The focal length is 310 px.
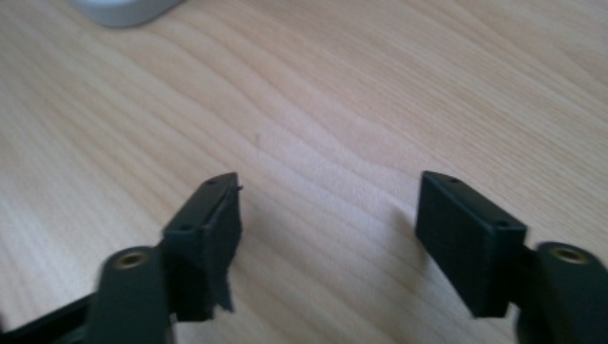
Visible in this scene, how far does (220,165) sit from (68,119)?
0.222ft

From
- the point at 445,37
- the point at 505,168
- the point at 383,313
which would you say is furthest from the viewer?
the point at 445,37

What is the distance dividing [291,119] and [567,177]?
110 mm

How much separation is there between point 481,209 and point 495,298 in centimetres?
1.9

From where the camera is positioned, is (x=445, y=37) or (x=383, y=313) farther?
(x=445, y=37)

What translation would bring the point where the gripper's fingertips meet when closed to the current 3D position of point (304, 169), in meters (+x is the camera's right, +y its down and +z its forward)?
(-0.008, -0.007, 0.006)

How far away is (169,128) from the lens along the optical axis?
12.5 cm

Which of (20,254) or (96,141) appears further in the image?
(96,141)

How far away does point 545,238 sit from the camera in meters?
0.109

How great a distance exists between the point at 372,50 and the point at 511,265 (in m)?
0.115

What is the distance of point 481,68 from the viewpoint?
144mm

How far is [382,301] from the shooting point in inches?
3.85

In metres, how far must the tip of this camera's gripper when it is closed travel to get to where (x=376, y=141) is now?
0.030

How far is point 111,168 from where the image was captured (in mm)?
116

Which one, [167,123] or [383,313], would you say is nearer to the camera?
[383,313]

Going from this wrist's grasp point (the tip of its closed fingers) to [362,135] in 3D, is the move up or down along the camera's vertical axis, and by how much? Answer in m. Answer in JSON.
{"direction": "up", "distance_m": 0.021}

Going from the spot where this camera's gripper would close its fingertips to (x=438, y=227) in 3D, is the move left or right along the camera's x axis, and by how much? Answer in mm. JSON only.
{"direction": "right", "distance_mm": 26}

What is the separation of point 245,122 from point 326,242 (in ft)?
0.191

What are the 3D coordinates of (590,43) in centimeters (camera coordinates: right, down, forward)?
(14.1, -6.3, 15.3)

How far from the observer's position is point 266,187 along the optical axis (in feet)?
0.376

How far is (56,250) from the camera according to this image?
103 mm

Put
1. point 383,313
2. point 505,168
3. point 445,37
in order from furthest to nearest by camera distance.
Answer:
1. point 445,37
2. point 505,168
3. point 383,313

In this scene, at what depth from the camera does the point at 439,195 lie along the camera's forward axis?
0.078 metres

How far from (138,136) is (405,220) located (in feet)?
0.350

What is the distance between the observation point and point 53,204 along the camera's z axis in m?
0.110

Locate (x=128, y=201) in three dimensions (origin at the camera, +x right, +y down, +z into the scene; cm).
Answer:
(-6.3, 1.1, 11.1)

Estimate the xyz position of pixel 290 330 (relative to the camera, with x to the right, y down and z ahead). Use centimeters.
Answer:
(-0.4, 4.8, 9.4)
